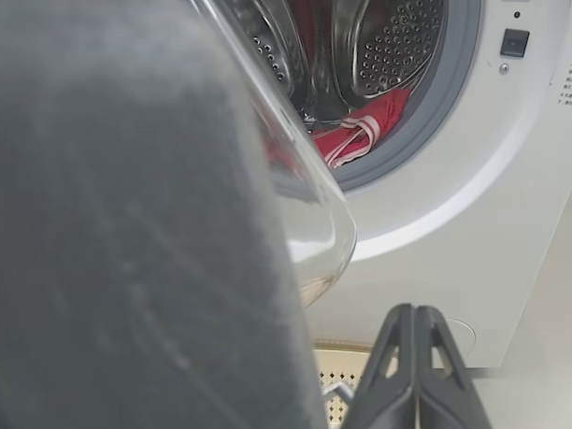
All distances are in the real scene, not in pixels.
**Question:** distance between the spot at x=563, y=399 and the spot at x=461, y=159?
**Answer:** Estimated: 42.3 centimetres.

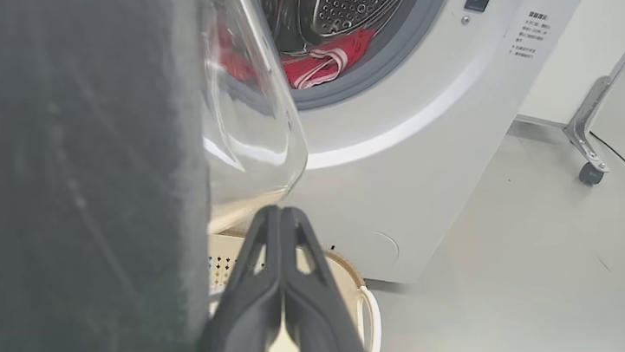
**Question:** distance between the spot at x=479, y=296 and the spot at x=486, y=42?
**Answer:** Estimated: 47.9 centimetres.

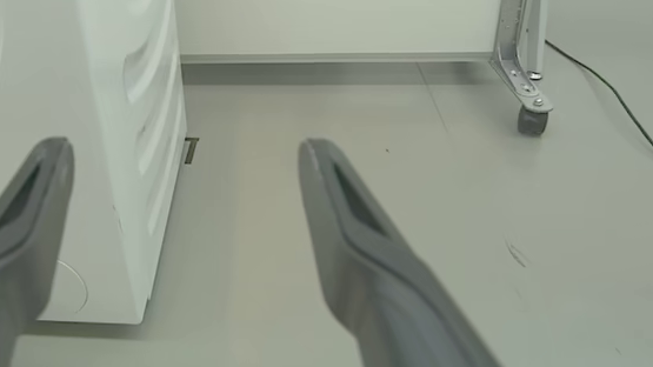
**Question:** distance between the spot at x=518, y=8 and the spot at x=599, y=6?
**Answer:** Estimated: 59.1 centimetres.

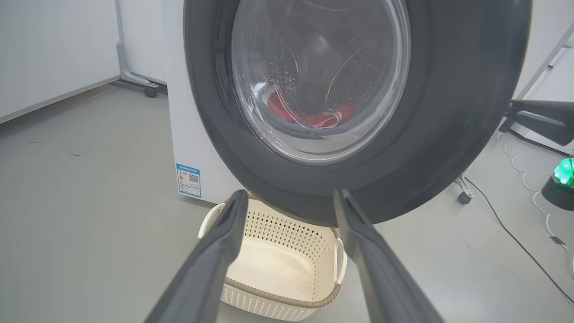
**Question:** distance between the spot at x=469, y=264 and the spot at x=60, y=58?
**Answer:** Estimated: 167.7 centimetres.

